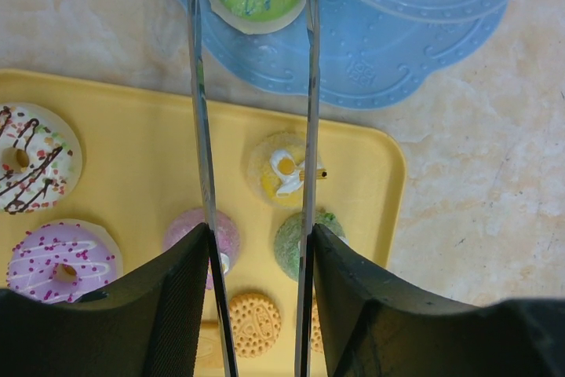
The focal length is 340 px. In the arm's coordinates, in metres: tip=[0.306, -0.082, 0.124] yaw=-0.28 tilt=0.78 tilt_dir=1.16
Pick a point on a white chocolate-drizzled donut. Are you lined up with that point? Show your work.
White chocolate-drizzled donut: at (16, 149)
Spot straight below the gripper: (241, 201)
Error right in the image ≈ -0.145 m
Error up in the image ≈ 0.037 m
Image right, in the arm's axes = (cos(yaw), sin(yaw)) = (cos(-0.28), sin(-0.28)) = (0.961, -0.276)
Image up, in the arm's axes = (-sin(yaw), cos(yaw)) = (0.276, 0.961)
Move = error right × image right + error up × image up = -0.145 × (0.961, -0.276) + 0.037 × (0.276, 0.961) = (-0.129, 0.076) m
Target = tip + move = (0.306, -0.082) + (-0.129, 0.076) = (0.177, -0.006) m
Length of the move = √((-0.129)² + 0.076²) = 0.150 m
Lined up (within 0.02 m)? 0.150 ≥ 0.02, so no
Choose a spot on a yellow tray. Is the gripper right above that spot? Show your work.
Yellow tray: at (131, 123)
Spot straight below the gripper: (241, 201)
Error right in the image ≈ -0.077 m
Error up in the image ≈ 0.056 m
Image right, in the arm's axes = (cos(yaw), sin(yaw)) = (cos(-0.28), sin(-0.28)) = (0.961, -0.276)
Image up, in the arm's axes = (-sin(yaw), cos(yaw)) = (0.276, 0.961)
Move = error right × image right + error up × image up = -0.077 × (0.961, -0.276) + 0.056 × (0.276, 0.961) = (-0.059, 0.075) m
Target = tip + move = (0.306, -0.082) + (-0.059, 0.075) = (0.247, -0.007) m
Length of the move = √((-0.059)² + 0.075²) = 0.095 m
Lined up (within 0.02 m)? 0.095 ≥ 0.02, so no
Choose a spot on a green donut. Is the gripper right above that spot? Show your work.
Green donut: at (288, 235)
Spot straight below the gripper: (241, 201)
Error right in the image ≈ 0.033 m
Error up in the image ≈ -0.023 m
Image right, in the arm's axes = (cos(yaw), sin(yaw)) = (cos(-0.28), sin(-0.28)) = (0.961, -0.276)
Image up, in the arm's axes = (-sin(yaw), cos(yaw)) = (0.276, 0.961)
Move = error right × image right + error up × image up = 0.033 × (0.961, -0.276) + (-0.023) × (0.276, 0.961) = (0.025, -0.031) m
Target = tip + move = (0.306, -0.082) + (0.025, -0.031) = (0.331, -0.113) m
Length of the move = √(0.025² + (-0.031)²) = 0.040 m
Lined up (within 0.02 m)? 0.040 ≥ 0.02, so no
